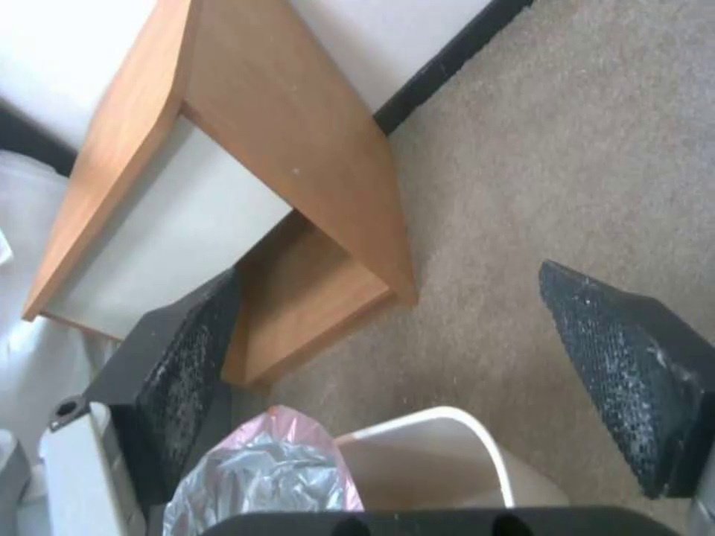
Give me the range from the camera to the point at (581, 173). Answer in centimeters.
Roughly 53.1 cm.

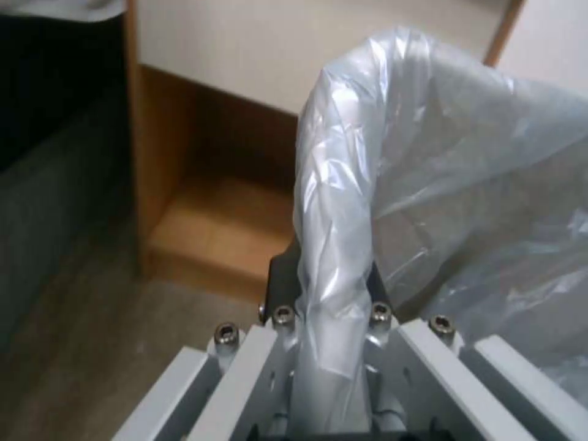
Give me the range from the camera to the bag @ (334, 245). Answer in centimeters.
Roughly 10.4 cm.

